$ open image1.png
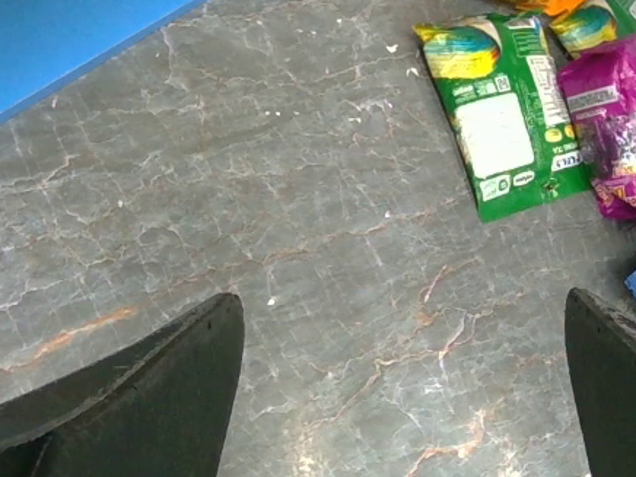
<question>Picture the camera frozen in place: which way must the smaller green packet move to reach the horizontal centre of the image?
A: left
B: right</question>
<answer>A: left</answer>
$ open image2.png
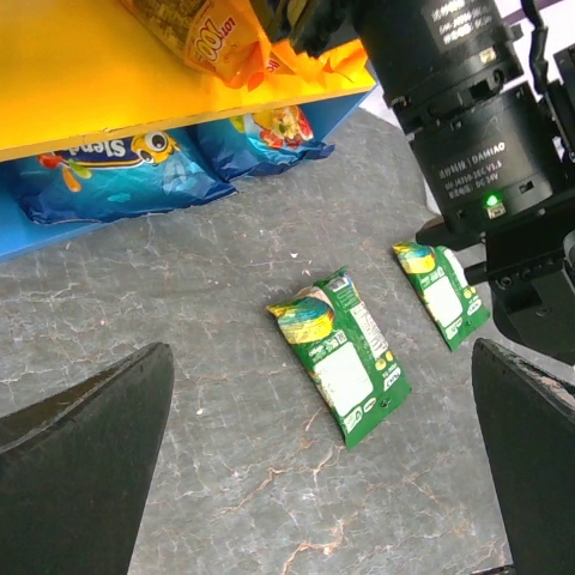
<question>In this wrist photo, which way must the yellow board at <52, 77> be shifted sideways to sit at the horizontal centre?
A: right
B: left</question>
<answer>A: right</answer>
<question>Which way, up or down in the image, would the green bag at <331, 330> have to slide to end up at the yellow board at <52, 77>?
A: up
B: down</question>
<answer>A: up</answer>
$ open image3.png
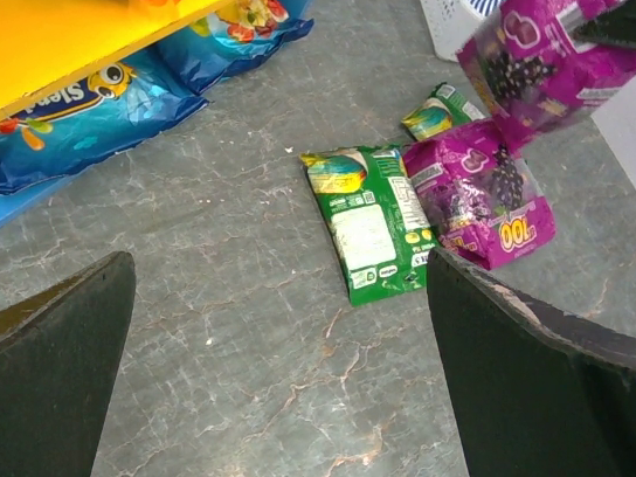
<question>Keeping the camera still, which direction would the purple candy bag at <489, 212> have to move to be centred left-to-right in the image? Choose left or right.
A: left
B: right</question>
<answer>A: left</answer>
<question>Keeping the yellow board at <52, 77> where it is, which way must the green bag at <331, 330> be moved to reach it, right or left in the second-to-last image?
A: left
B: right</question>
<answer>A: left</answer>
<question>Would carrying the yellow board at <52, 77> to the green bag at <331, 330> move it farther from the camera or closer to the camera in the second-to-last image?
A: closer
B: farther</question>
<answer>B: farther</answer>
